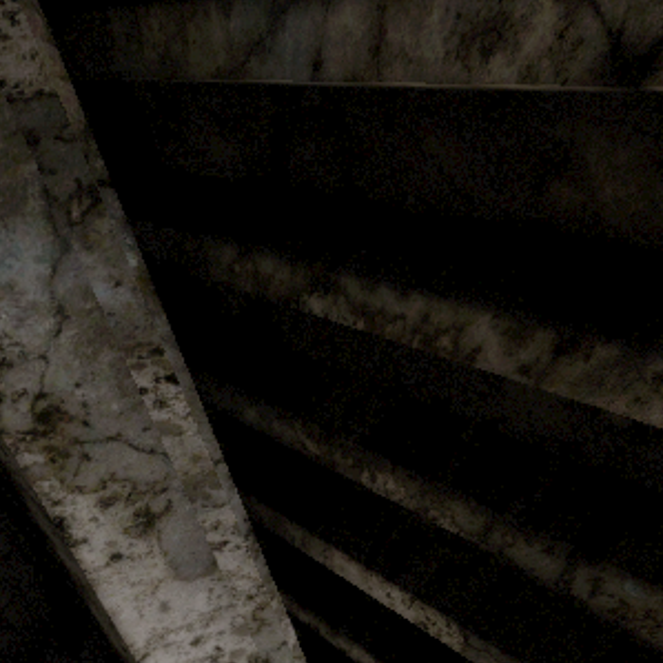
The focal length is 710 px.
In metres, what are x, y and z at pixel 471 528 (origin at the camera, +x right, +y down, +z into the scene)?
(0.33, 0.45, 1.60)

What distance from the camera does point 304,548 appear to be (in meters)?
2.45

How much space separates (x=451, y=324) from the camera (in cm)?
130

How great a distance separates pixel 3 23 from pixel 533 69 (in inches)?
43.6

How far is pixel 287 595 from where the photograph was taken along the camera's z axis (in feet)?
9.36

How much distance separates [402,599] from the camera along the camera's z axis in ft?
6.81

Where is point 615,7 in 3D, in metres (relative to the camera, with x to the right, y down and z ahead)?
(0.34, -0.38, 0.79)

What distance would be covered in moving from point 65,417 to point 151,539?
46 cm

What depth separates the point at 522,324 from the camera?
1.16 m

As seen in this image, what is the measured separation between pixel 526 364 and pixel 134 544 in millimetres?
1368

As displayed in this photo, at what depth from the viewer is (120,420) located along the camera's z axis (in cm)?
195

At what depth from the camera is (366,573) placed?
2.17m

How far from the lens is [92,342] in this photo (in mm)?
1849

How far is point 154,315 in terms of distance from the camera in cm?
182

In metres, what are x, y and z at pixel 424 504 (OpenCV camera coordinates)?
(0.24, 0.42, 1.70)
